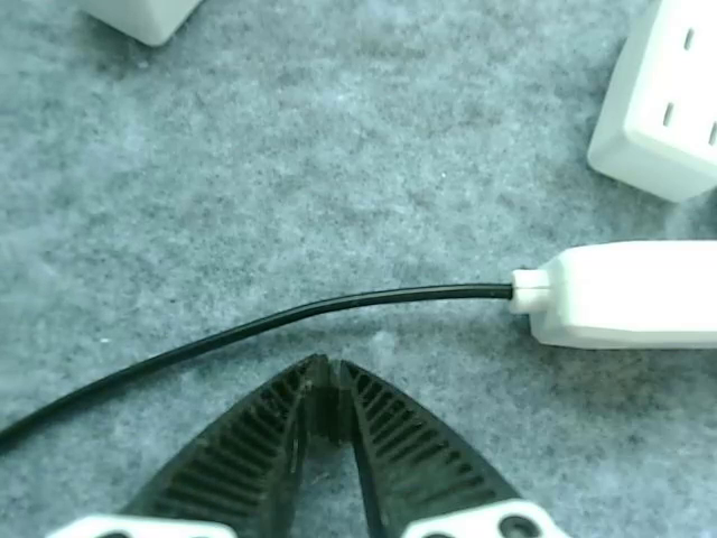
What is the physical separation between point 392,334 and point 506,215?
0.04 meters

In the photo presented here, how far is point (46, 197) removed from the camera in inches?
4.98

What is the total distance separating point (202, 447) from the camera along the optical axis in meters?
0.09

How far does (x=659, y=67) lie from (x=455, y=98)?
49 millimetres

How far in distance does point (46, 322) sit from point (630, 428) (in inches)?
5.63

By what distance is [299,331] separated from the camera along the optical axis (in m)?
0.12

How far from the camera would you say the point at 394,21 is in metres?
0.14

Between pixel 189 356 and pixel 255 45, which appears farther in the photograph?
pixel 255 45

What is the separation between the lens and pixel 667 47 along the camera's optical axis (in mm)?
123

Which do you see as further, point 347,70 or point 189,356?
point 347,70

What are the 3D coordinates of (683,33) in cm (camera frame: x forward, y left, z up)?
(12.4, -7.7, 5.8)

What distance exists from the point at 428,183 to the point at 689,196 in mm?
67

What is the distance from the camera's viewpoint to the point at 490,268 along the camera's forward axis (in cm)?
13.0

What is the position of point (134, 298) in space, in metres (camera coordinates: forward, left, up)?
(0.123, 0.057, -0.007)

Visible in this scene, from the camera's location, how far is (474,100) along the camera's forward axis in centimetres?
13.9

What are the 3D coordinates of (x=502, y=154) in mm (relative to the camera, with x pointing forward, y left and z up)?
(136, -36, 31)

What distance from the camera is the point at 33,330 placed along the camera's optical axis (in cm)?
12.0

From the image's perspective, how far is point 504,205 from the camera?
0.13 meters

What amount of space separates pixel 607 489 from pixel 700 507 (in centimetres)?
2.3

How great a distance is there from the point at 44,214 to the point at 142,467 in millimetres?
66

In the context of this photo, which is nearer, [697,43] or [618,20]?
[697,43]
